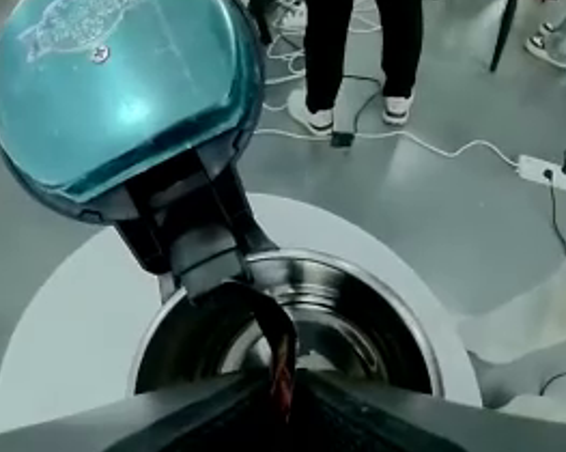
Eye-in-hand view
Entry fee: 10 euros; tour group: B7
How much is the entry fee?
The entry fee is 10 euros.
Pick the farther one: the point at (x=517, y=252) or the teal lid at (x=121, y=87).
The point at (x=517, y=252)
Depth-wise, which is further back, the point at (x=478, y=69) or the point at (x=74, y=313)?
The point at (x=478, y=69)
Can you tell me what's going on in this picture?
A gripper holds a thin dark reddish item over an open shiny metal container with a teal hinged lid, while someone in dark trousers stands in the background.
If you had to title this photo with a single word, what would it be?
Kettle
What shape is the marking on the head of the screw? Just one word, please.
Cross
